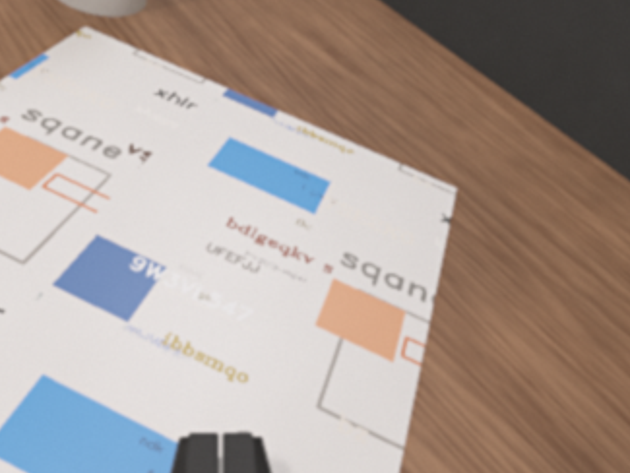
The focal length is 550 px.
Estimate the distance between the camera and the surface at x=49, y=460. I need it in inches.
5.2 inches.

How far is the surface at x=136, y=431 from where the picture was taken (inches)?
5.8 inches.

Next, the distance between the surface at x=287, y=260 and the surface at x=49, y=460. I need it in inches.
4.5 inches.

Compute the norm of the vector from the surface at x=41, y=305 to the surface at x=235, y=260. I need it in inches.
2.9 inches.

Find how much deeper the surface at x=287, y=260 is than the surface at x=41, y=305 in this image. I need it in inches.
2.1 inches.

distance from camera to the surface at x=235, y=260 (inches)?
8.2 inches.

Camera-to-surface at x=315, y=109 range (inches)?
12.0 inches.

Where along the depth axis is the surface at x=126, y=66, counting from the camera (inches)?
10.9 inches.

